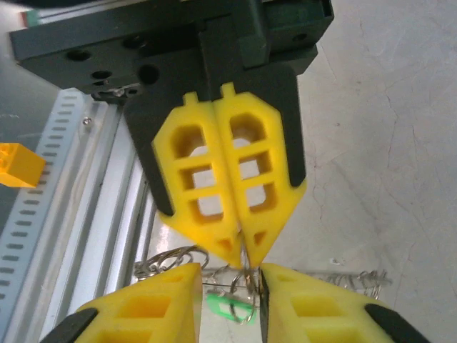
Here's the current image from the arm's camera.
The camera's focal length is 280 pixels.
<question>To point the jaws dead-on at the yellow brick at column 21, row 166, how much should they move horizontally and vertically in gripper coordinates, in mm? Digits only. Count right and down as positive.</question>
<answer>(-199, 40)</answer>
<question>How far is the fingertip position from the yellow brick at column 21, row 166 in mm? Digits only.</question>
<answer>267</answer>
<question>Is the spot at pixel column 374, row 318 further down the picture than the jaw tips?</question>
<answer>yes</answer>
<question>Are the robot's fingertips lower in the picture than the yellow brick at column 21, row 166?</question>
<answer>yes</answer>
